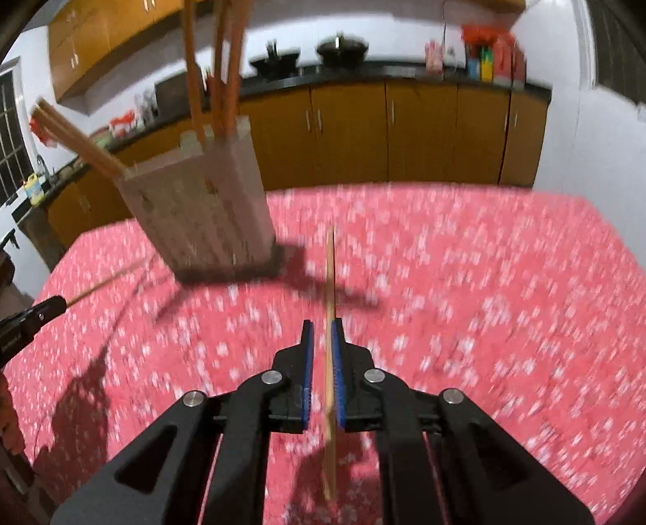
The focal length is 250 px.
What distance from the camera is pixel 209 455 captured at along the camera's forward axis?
0.163 ft

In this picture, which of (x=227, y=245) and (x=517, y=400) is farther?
(x=227, y=245)

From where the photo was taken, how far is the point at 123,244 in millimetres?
358

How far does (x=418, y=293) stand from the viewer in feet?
0.720

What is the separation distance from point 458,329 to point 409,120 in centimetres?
131.8

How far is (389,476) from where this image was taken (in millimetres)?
39

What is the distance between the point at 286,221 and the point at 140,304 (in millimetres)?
218

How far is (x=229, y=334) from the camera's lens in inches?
8.29

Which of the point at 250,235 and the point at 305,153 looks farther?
the point at 305,153

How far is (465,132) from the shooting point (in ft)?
3.828

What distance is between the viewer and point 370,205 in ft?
1.089

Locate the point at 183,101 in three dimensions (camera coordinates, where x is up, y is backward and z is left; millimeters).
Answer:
(1208, -1414, 1042)

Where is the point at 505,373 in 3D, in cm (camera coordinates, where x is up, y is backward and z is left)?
(-8.7, -14.7, -14.2)

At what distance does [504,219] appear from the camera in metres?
0.286

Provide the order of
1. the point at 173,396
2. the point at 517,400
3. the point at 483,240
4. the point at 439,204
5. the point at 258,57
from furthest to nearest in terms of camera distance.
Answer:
the point at 258,57 → the point at 439,204 → the point at 483,240 → the point at 173,396 → the point at 517,400

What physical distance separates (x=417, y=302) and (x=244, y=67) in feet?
6.296

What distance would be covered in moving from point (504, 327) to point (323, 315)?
6.43 inches

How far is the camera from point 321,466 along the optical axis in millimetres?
125

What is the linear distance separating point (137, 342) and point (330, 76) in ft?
4.309

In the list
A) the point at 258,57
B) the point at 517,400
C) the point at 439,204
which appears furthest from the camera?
the point at 258,57

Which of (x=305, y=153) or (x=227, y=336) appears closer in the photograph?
(x=227, y=336)

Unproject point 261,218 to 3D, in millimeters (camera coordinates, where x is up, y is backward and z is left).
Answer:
(40, -226, 56)

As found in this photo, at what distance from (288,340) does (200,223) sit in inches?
5.07
